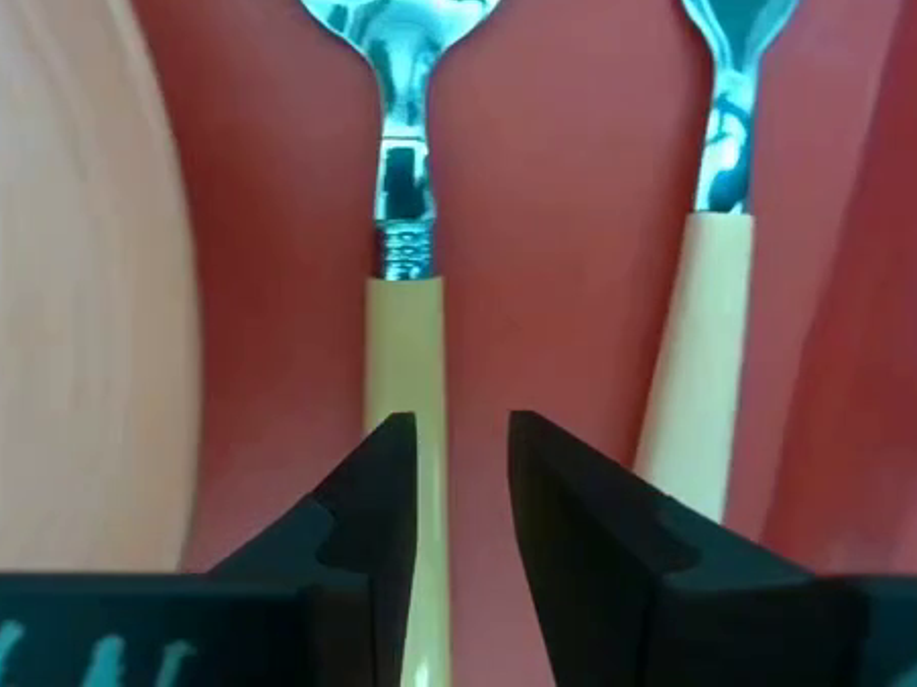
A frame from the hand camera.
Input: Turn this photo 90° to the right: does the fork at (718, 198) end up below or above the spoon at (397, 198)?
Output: below
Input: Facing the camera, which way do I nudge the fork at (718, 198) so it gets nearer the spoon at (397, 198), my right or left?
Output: right
